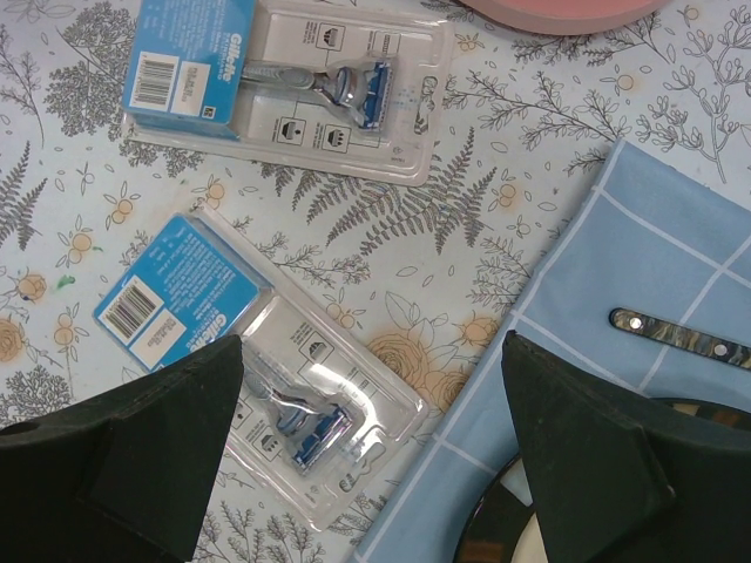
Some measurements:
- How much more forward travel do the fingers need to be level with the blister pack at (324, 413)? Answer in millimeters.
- around 34mm
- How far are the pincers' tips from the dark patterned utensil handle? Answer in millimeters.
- around 198mm
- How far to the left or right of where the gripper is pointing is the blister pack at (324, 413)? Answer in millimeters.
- left 29mm
